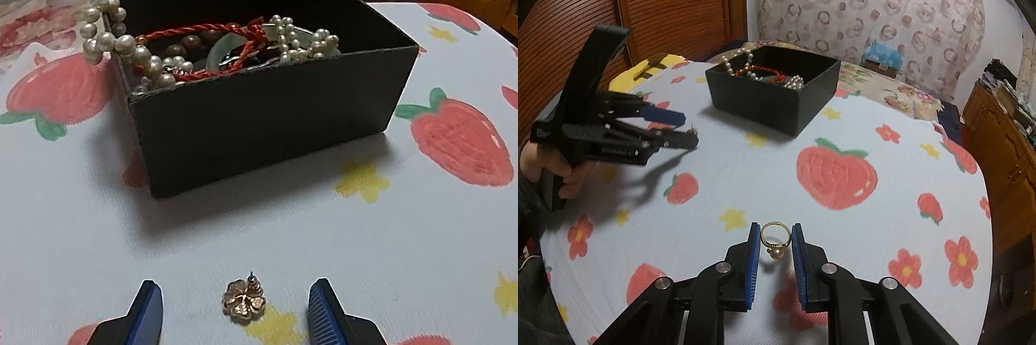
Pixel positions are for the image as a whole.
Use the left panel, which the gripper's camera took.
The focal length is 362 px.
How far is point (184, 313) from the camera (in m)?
0.126
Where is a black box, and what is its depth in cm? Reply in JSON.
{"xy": [273, 117], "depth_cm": 13.9}
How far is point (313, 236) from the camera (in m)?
0.147
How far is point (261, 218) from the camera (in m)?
0.151
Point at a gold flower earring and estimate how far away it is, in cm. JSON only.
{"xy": [245, 298], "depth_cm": 12.9}
